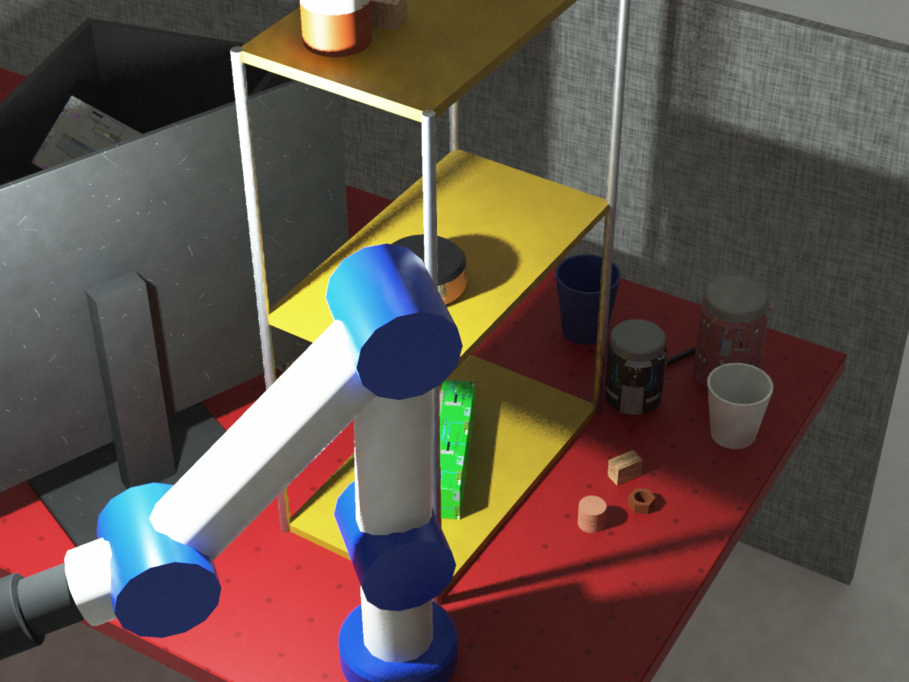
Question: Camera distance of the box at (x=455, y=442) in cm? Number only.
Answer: 179

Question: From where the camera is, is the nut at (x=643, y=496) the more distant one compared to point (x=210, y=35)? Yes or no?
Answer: No

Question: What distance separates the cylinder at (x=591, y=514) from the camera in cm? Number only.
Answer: 174

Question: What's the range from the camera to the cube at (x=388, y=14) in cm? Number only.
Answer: 141

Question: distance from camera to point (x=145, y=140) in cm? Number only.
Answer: 159

